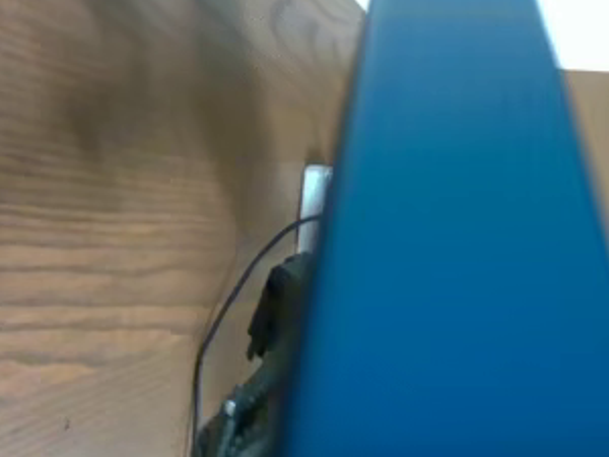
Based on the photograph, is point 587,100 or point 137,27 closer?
point 137,27

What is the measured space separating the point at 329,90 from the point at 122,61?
1.196ft

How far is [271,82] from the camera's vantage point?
1.911 feet

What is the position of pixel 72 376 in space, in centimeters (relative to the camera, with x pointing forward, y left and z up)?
(38.7, 12.1, -7.9)

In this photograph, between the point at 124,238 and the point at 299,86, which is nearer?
the point at 124,238

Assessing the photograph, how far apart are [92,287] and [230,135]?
0.582 ft

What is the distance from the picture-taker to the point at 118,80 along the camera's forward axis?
1.286ft

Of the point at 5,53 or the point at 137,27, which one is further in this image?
the point at 137,27

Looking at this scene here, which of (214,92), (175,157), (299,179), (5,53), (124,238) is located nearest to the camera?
(5,53)

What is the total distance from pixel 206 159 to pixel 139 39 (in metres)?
0.112

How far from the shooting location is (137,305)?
43.5cm

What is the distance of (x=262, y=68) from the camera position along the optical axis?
566 mm

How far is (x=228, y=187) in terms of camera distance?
0.531m

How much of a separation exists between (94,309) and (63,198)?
69 mm

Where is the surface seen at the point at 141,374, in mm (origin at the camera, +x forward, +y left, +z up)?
(449, 100, -92)

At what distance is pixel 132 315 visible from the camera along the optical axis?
1.417 feet

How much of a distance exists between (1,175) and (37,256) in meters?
0.047

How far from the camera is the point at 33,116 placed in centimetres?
33.7

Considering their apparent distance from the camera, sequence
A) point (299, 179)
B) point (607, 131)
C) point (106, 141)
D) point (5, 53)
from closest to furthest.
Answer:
1. point (5, 53)
2. point (106, 141)
3. point (299, 179)
4. point (607, 131)

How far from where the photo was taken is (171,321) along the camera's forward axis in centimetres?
47.6

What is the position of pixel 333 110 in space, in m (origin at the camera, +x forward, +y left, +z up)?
(0.752, -0.035, 0.134)

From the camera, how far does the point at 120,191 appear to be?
1.333 ft

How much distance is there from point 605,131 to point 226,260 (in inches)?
25.83
